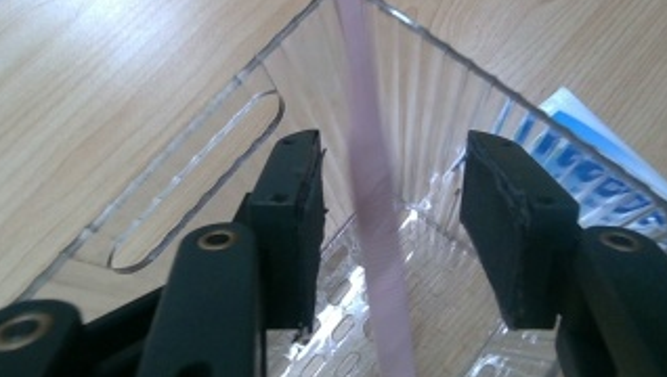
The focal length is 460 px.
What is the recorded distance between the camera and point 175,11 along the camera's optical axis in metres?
0.258

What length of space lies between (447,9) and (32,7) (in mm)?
242

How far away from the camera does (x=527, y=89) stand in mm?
210

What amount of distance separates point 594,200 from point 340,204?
0.387 ft

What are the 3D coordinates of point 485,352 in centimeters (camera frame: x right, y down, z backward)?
(5.9, 6.4, -17.5)

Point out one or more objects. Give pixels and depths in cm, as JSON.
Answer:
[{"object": "pink toothbrush", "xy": [372, 208], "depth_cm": 19.8}]

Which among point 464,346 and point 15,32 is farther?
point 15,32

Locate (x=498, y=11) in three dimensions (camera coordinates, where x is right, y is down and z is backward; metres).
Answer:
(0.085, -0.092, -0.226)

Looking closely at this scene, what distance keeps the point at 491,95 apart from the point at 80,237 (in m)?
0.089

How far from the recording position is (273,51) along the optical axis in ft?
0.329

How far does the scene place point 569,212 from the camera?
0.235 feet

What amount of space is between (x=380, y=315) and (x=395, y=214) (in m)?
0.043

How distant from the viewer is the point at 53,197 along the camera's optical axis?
9.10 inches

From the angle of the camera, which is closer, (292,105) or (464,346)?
(292,105)

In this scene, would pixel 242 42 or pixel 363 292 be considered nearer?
pixel 363 292

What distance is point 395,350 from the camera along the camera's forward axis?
181mm

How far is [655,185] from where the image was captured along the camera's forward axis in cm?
16.5

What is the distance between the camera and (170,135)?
0.762 ft
